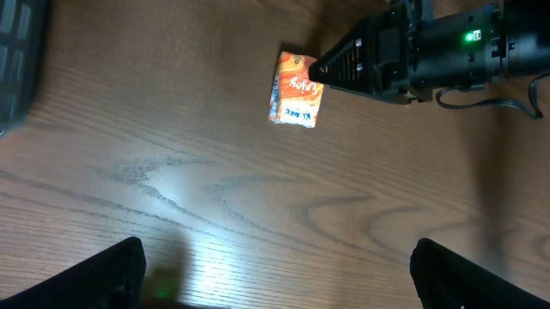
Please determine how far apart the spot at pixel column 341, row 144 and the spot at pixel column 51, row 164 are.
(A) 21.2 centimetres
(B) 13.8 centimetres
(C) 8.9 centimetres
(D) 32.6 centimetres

D

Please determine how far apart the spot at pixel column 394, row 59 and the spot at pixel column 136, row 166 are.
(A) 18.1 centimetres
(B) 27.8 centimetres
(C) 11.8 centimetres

B

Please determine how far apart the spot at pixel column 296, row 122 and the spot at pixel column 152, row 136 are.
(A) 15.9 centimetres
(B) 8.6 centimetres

A

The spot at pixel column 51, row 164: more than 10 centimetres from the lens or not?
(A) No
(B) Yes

B

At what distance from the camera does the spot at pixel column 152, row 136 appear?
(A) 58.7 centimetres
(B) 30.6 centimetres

B

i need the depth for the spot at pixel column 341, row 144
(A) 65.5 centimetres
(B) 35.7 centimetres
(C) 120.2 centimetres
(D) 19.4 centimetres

B

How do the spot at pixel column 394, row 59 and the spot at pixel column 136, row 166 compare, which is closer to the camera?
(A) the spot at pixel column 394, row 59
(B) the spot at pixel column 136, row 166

A

